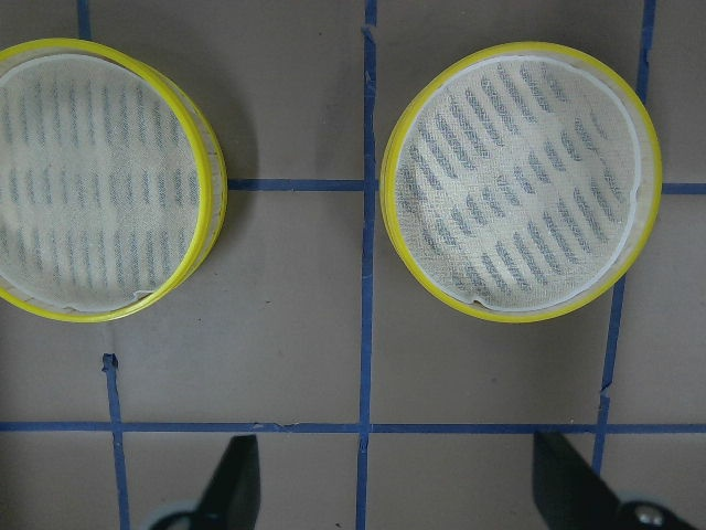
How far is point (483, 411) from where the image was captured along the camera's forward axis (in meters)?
0.506

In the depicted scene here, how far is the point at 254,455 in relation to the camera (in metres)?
0.140

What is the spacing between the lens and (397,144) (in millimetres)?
421

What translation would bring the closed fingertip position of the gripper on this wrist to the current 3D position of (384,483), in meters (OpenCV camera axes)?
(0.018, 0.163, 0.360)

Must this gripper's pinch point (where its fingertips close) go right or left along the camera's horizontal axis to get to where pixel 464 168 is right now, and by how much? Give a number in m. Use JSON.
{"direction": "right", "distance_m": 0.083}

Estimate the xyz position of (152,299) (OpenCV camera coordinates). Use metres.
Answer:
(-0.161, 0.028, 0.409)

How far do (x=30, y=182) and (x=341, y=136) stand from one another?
262mm

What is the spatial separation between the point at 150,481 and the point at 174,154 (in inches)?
13.01

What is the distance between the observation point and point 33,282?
428 mm

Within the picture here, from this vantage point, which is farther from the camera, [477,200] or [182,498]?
[182,498]

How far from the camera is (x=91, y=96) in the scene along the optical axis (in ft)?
1.352

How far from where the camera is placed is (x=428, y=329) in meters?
0.491

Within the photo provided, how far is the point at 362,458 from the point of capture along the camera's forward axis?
514 millimetres

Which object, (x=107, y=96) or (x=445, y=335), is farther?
(x=445, y=335)

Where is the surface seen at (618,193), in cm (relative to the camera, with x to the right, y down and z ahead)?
(22.7, -6.2, 44.3)

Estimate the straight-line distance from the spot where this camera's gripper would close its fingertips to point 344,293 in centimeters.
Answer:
32.4

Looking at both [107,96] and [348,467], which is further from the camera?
[348,467]

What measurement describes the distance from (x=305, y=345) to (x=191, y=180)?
0.182 m

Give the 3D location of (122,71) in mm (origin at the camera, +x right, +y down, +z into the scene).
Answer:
(-185, -154, 408)

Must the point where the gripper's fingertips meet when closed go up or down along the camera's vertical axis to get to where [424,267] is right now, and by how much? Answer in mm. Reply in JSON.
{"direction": "up", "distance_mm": 55}

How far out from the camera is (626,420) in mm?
508

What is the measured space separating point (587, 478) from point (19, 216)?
462 mm

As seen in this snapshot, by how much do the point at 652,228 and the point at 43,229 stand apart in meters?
0.513

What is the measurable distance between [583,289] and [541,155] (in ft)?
0.409

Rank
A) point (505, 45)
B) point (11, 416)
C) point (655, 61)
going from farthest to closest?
point (11, 416) → point (655, 61) → point (505, 45)

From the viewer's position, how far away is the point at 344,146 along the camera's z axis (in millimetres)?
457

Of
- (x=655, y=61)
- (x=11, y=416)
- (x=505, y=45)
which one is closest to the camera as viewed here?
(x=505, y=45)
